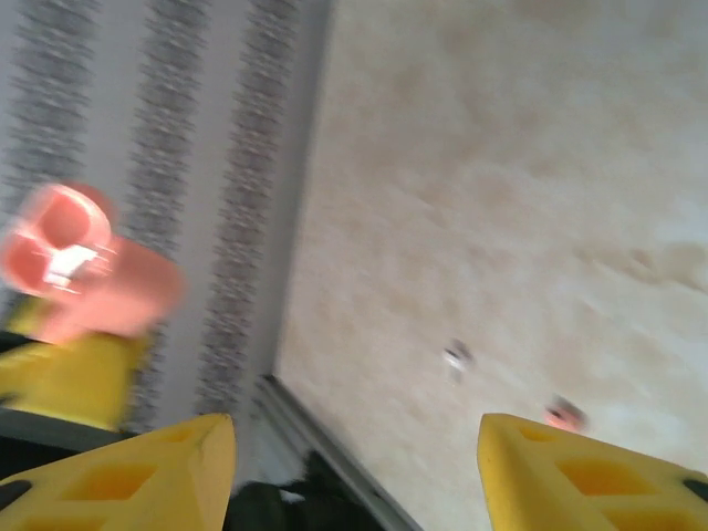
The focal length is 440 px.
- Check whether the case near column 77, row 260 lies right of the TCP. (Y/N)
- N
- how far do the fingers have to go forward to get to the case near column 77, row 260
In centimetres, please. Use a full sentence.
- The approach-axis offset between the TCP and the case near column 77, row 260 is 7.0cm.
